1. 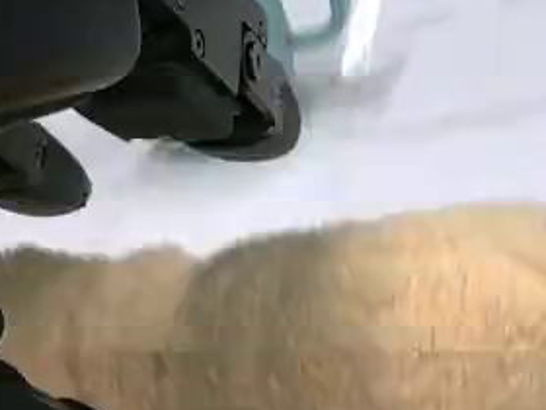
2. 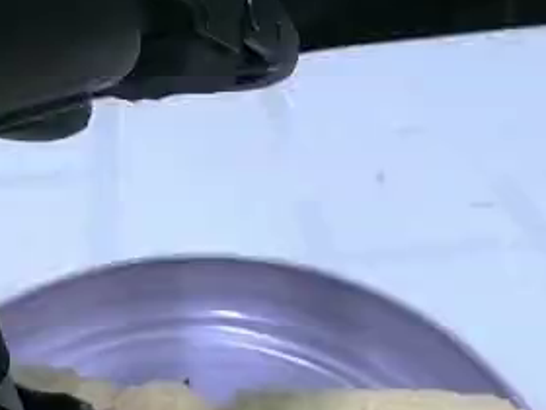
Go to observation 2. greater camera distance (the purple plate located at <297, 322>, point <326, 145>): point <326, 145>
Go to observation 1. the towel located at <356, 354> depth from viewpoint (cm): 13.2
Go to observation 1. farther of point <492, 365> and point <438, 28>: point <438, 28>
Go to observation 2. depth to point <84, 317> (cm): 26.6
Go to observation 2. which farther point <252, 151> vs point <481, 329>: point <252, 151>
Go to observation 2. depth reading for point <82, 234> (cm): 33.0
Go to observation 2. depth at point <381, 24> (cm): 70.9
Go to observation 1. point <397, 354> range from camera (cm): 13.0
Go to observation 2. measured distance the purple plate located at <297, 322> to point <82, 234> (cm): 11.5
